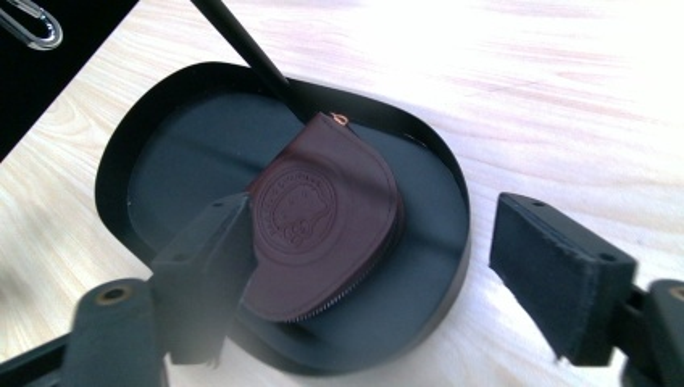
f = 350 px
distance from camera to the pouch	0.18 metres
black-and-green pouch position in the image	Not visible
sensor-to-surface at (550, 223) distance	0.08 metres
